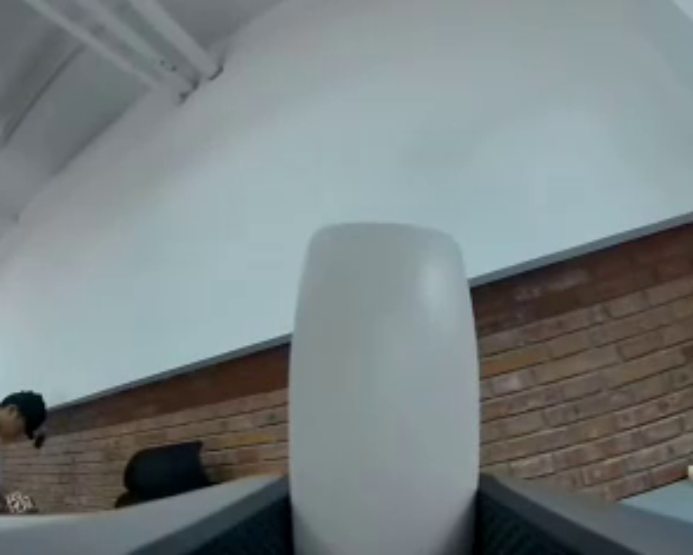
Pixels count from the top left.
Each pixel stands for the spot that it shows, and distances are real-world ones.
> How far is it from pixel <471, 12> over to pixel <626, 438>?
145.8 centimeters
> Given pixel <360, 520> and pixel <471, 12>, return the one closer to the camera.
Pixel <360, 520>
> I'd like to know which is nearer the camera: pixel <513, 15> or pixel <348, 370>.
Pixel <348, 370>
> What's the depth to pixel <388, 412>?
7.8 centimeters
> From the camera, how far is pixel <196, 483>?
102.7 centimeters
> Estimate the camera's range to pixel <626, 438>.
68.2 centimeters
